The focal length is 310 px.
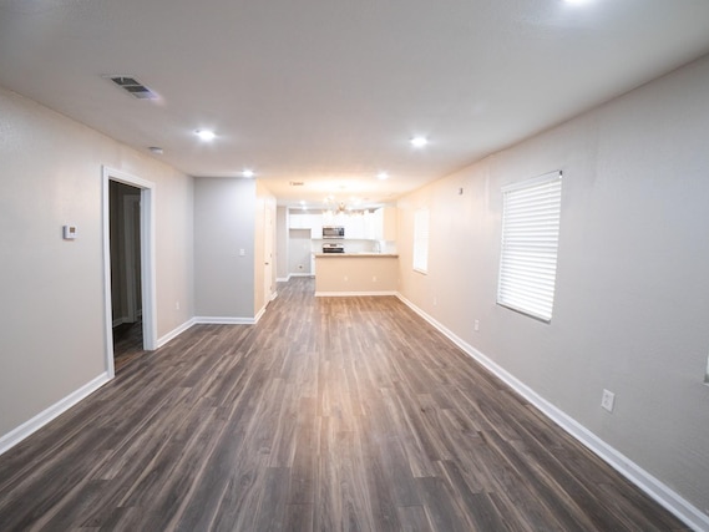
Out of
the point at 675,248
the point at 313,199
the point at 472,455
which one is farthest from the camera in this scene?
the point at 313,199

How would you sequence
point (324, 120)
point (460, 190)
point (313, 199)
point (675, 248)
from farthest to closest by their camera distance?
point (313, 199) > point (460, 190) > point (324, 120) > point (675, 248)

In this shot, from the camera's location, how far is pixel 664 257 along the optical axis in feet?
6.00

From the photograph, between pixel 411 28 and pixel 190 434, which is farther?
pixel 190 434

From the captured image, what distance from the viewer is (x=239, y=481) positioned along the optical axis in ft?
5.92

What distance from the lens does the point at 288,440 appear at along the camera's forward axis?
86.6 inches

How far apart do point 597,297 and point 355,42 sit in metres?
2.29

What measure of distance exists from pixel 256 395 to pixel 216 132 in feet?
8.13

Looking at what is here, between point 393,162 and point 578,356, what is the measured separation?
2.85m

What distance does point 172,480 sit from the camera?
1788mm

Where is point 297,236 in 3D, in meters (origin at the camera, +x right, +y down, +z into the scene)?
(-2.11, -1.08, 10.99)

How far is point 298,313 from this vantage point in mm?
6024

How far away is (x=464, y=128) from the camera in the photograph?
275 cm

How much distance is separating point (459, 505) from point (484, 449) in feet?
1.87

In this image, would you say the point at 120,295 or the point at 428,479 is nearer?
the point at 428,479

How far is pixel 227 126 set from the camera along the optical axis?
2648 mm

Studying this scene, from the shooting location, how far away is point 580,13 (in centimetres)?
136

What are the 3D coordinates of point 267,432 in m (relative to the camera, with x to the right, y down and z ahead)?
(-0.66, 1.26, 2.28)

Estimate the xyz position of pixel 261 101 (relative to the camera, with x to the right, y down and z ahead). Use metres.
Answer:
(-0.68, -1.19, 2.18)

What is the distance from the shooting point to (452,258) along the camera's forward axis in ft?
15.2

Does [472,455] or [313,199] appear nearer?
[472,455]

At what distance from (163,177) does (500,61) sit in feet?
13.4

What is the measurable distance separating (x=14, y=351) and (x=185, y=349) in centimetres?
193
